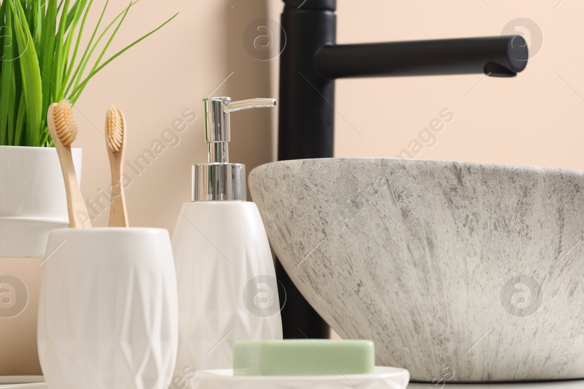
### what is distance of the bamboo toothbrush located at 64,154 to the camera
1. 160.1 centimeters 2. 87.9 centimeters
2

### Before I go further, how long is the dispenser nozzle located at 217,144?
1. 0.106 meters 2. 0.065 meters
2

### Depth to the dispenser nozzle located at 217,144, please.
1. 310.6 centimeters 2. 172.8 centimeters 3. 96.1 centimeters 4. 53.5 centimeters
3

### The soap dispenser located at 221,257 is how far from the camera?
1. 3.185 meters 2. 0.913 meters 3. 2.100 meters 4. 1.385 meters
2

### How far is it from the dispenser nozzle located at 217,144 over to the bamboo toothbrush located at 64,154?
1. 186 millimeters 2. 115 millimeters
2

